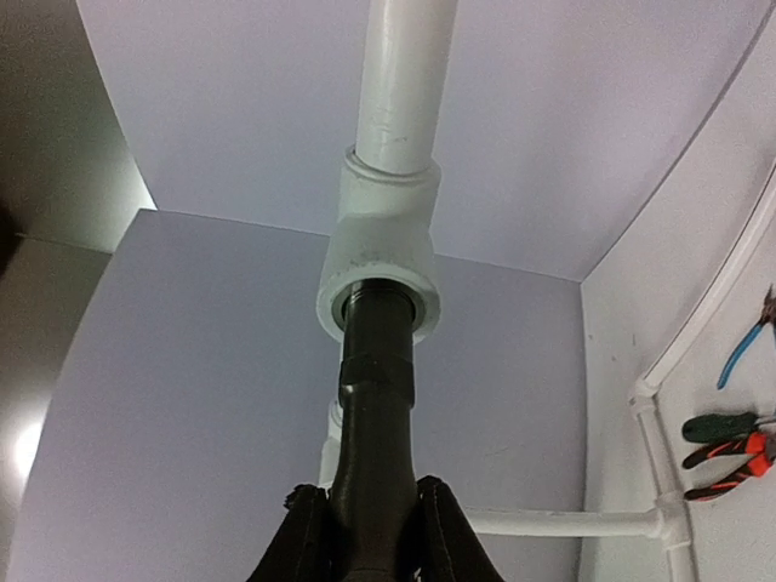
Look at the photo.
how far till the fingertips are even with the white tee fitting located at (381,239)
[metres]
In the pointing direction, the distance still to close between the jaws and the white tee fitting located at (381,239) is 0.05 m.

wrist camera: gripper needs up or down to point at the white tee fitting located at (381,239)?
To point straight at the white tee fitting located at (381,239), the robot's hand shifts in its camera picture up.

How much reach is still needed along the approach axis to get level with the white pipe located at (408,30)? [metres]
Only counting the approach direction, the white pipe located at (408,30) is forward of the fingertip plane by 0.05 m.

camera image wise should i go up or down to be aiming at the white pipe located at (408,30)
Aiming the end effector at the white pipe located at (408,30) requires, in the camera image, a move up.

